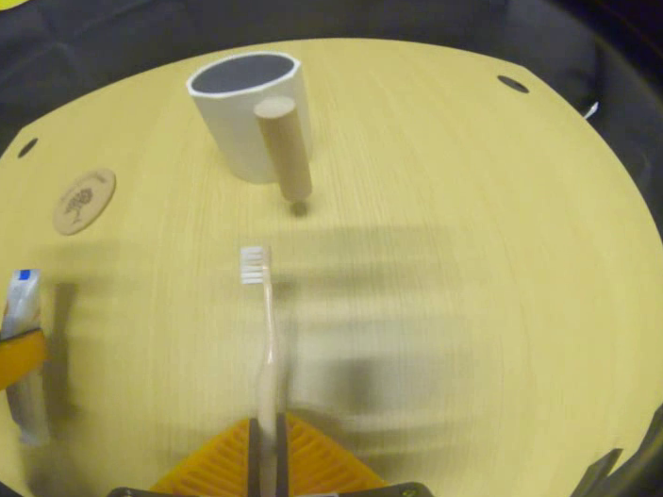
How far does the white cup at (x=246, y=121) lie from the point of view of this shot?
7.7 inches
Could you estimate how far the spot at pixel (x=197, y=180) is from the camera?
10.4 inches
Need the closer of the spot at pixel (x=114, y=147) and the spot at pixel (x=477, y=319) to the camera.
the spot at pixel (x=477, y=319)
From the camera, how far is the spot at pixel (x=403, y=445)?
6.1 inches
